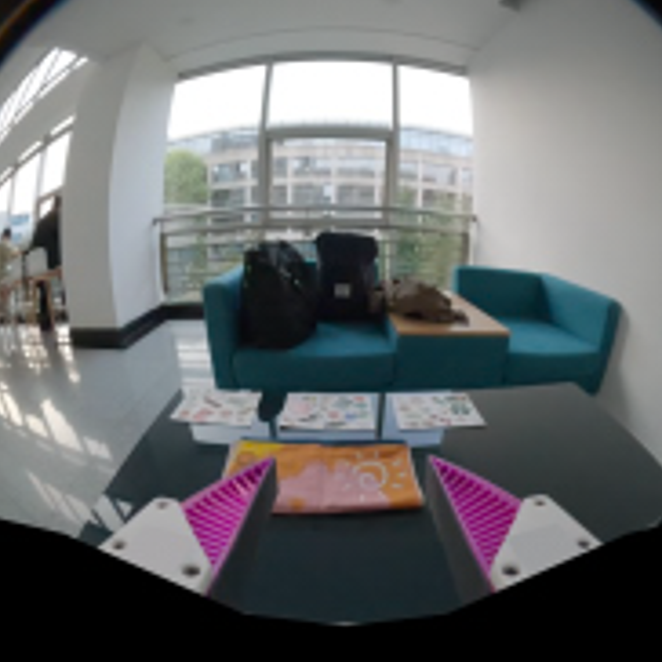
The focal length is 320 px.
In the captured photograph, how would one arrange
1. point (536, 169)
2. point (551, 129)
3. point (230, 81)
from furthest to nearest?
point (230, 81) → point (536, 169) → point (551, 129)

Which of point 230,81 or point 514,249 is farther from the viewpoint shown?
point 230,81

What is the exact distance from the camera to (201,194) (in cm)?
289.7

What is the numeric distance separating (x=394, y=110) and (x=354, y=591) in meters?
3.426

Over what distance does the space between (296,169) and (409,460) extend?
2993 mm

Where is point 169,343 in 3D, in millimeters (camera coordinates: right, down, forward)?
(-1345, 98, 2400)

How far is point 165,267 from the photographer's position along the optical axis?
9.860ft

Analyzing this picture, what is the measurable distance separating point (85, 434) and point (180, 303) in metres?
1.933

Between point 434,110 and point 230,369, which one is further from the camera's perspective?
point 434,110

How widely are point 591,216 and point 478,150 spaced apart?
5.636ft

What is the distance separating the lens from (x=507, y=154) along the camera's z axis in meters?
1.946

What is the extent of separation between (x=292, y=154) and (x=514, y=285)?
94.11 inches

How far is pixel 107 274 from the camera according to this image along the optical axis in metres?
2.149

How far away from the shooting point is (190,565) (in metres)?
0.062

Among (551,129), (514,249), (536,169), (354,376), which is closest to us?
(354,376)

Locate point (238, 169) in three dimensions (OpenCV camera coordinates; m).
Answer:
(-0.952, -1.634, 2.825)

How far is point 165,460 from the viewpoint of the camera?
538 mm

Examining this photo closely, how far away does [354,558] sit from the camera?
36.3 cm

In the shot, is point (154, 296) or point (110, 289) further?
point (154, 296)

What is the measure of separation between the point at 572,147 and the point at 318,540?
2101 millimetres

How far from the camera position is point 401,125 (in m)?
2.614

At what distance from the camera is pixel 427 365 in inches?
44.22

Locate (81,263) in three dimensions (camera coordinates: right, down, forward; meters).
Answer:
(-2.221, -0.605, 2.100)
